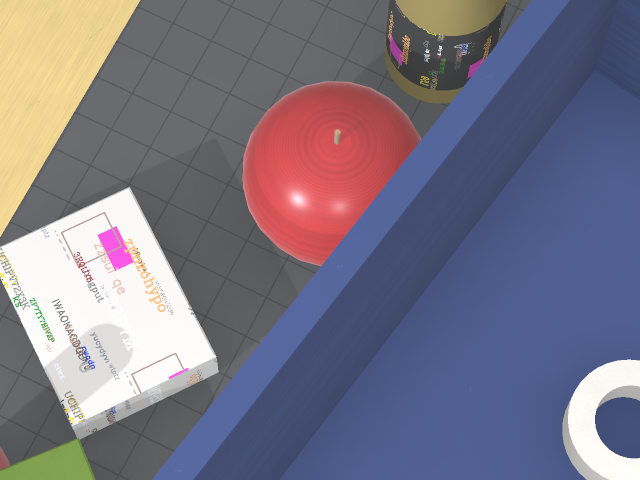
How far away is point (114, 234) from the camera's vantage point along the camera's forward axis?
867mm

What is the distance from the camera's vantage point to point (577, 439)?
2.767 feet

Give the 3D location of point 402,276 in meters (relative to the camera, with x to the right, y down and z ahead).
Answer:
(0.033, 0.015, 0.807)

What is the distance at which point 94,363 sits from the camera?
847 mm

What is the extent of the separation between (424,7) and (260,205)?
0.11m

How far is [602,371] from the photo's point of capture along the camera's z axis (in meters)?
0.85

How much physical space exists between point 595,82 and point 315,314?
0.27m

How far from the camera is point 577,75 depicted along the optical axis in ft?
2.90

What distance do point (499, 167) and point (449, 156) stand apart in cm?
12.5

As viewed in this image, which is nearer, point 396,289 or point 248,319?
point 396,289

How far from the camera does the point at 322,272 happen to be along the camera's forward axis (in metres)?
0.71

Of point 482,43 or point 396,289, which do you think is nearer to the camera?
point 396,289

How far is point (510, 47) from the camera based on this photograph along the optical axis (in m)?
0.74

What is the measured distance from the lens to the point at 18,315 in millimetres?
871

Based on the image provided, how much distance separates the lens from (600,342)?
878 millimetres

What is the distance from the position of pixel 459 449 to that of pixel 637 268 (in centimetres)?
11.7

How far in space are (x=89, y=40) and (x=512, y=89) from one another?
92.9 centimetres

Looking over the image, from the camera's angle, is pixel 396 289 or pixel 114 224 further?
pixel 114 224

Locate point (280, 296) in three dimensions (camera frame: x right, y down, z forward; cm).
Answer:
(-1.8, 2.5, 88.6)

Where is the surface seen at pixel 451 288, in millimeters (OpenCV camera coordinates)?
(59, 22, 885)
